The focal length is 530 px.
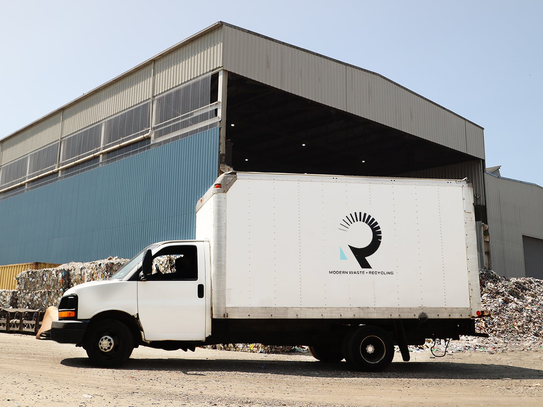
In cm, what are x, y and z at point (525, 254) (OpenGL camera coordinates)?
(1588, -320, -3300)

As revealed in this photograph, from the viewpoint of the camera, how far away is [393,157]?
115 ft

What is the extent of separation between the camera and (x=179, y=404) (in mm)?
6656

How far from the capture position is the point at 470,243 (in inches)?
416

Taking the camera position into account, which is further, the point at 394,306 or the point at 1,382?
the point at 394,306

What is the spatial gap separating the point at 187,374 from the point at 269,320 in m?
1.80

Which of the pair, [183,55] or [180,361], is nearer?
[180,361]

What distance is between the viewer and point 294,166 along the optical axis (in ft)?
126

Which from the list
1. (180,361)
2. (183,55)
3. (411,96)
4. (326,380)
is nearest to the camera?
(326,380)

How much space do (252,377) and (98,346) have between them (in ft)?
9.51

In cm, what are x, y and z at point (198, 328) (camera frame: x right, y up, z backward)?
(-136, -233, -987)

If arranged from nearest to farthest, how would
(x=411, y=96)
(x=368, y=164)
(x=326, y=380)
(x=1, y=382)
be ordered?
1. (x=1, y=382)
2. (x=326, y=380)
3. (x=411, y=96)
4. (x=368, y=164)

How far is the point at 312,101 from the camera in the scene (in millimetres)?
23328

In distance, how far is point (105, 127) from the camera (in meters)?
27.0

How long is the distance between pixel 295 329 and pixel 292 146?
25.1 metres

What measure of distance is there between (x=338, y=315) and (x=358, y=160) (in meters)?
27.2

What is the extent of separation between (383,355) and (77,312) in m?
5.82

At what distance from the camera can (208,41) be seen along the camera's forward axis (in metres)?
21.2

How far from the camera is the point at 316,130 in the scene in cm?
3122

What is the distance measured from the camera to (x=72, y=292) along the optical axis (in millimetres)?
9852

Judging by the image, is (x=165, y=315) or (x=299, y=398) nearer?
(x=299, y=398)

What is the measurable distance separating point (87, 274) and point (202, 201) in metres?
10.6

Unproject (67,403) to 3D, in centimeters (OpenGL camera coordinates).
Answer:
(-244, -240, -632)
